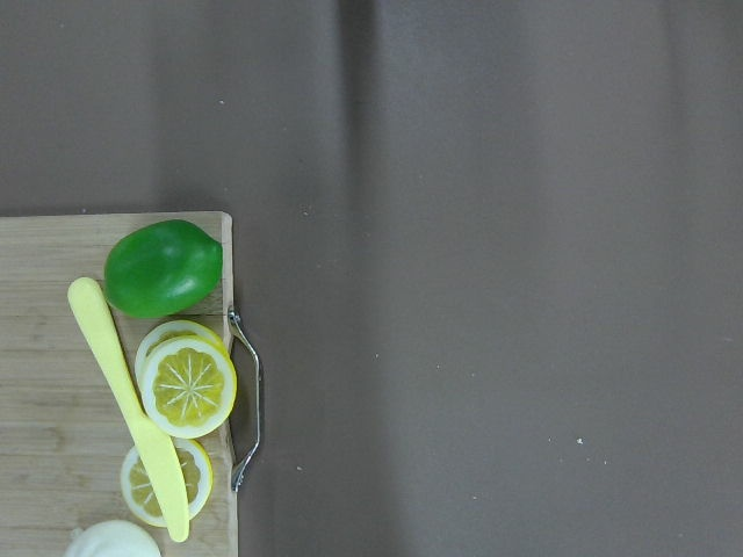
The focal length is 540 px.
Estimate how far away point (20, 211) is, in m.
0.360
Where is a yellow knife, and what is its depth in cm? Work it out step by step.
Position in the image: (153, 443)
Edge pixels: (80, 279), (188, 529)
Apparent span = √((188 - 80)² + (529 - 279)²) = 272 px
Actual span ≈ 16.7 cm
Distance from the camera = focal length · actual span / apparent span = 540 · 16.7 / 272 = 33.2 cm
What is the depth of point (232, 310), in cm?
33.8
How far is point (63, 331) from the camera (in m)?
0.340
